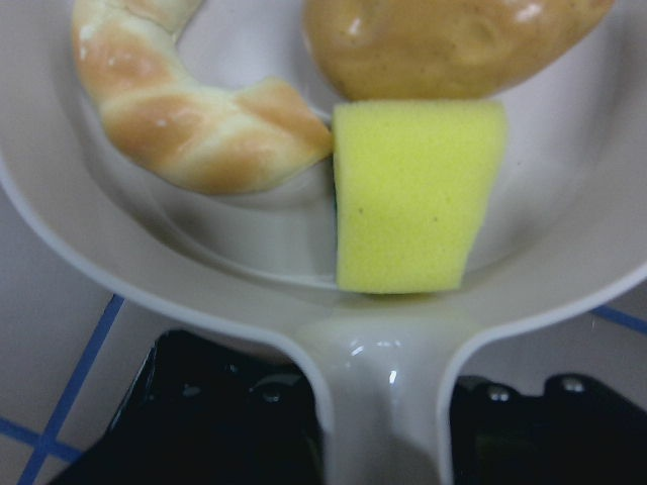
Input: Would panning the wrist camera slightly right bring the tan croissant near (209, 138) nearer the image centre?
Output: No.
Input: Which direction, right or left, should a viewer glance to move from the yellow sponge wedge over to the tan croissant in this picture?
Output: Left.
